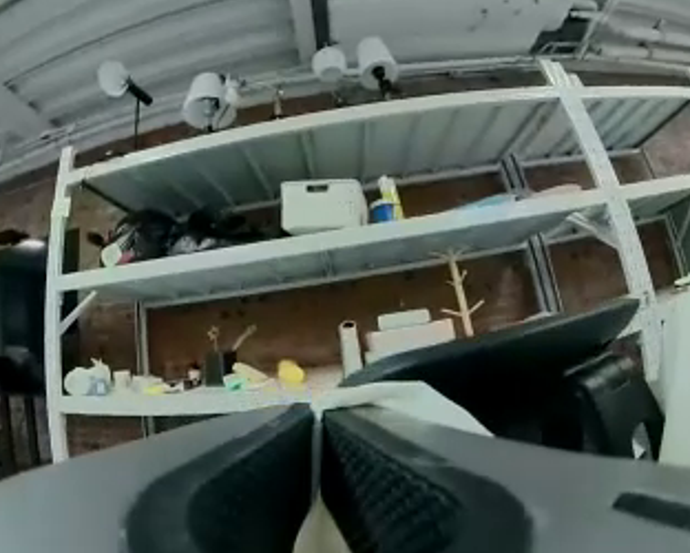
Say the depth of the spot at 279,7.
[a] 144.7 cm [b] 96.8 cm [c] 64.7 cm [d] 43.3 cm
a
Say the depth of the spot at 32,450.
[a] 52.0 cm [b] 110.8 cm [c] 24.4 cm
b
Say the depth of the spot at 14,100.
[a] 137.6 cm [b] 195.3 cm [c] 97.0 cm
a
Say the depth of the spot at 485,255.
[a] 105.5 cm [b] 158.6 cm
b
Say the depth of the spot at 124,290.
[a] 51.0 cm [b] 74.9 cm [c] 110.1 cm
c
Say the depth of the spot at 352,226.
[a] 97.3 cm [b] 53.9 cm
a
